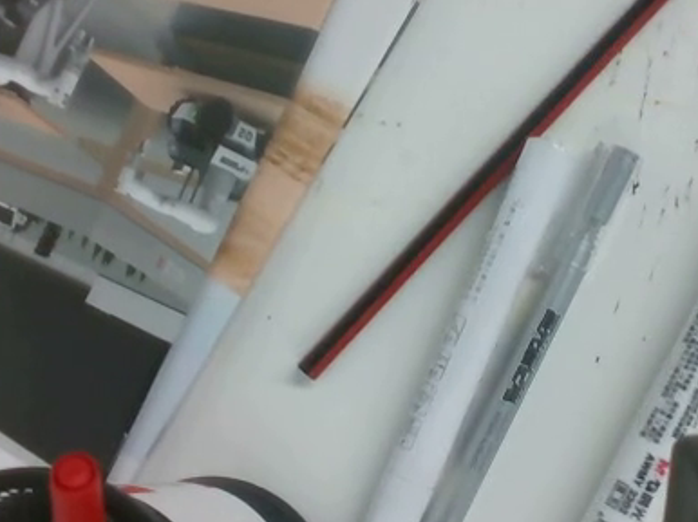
(1) From the viewpoint of this shot, is point x=642, y=190 under 19 cm away?
Solution: No
(2) How far does the camera sit from point x=624, y=351? Measure in centimetres. Tell me briefly.
Solution: Maybe 28.6 cm.
(3) What's the camera's distance to point x=145, y=203? Measure in centimetres. Tell me briefly.
Solution: It's about 31.4 cm away.
(4) So how far away from us is point x=375, y=519 in this picture? Measure in centimetres. Tell me briefly.
Solution: The camera is 29.4 cm from point x=375, y=519.
(5) How far away from the viewer does point x=523, y=506 sit? Measure in centimetres. Tell me briefly.
Solution: Maybe 29.1 cm.
(6) Can you estimate how far point x=375, y=519 is from point x=642, y=190? Measure in centimetres. Tell me briefly.
Solution: Somewhere around 11.3 cm.
(7) Give the depth of point x=174, y=248 relative to the camera. Measure in centimetres. Tell me briefly.
Solution: 31.2 cm or so.
(8) For this image, determine the depth of point x=404, y=4. Measure in centimetres. Tell me briefly.
Solution: Maybe 30.4 cm.
